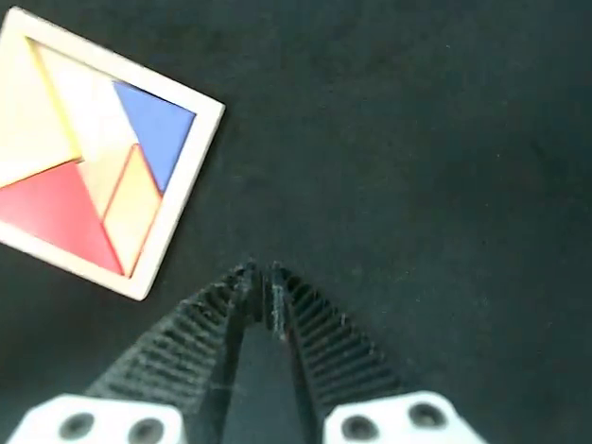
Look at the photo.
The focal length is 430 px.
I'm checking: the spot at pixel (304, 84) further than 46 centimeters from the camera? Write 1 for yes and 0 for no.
0
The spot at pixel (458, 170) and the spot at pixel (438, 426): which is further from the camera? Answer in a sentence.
For the spot at pixel (458, 170) versus the spot at pixel (438, 426), the deeper object is the spot at pixel (458, 170).
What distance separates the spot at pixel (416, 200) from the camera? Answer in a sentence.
The scene depth at the spot at pixel (416, 200) is 25.3 centimeters.
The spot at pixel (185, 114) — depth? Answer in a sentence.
The distance from the camera to the spot at pixel (185, 114) is 23.9 centimeters.
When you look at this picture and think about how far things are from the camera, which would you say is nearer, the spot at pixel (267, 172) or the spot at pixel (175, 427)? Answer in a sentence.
In the depth comparison of the spot at pixel (267, 172) and the spot at pixel (175, 427), the closer one is the spot at pixel (175, 427).
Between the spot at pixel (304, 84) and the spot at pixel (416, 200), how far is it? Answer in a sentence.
The estimated distance from the spot at pixel (304, 84) to the spot at pixel (416, 200) is 9.3 centimeters.
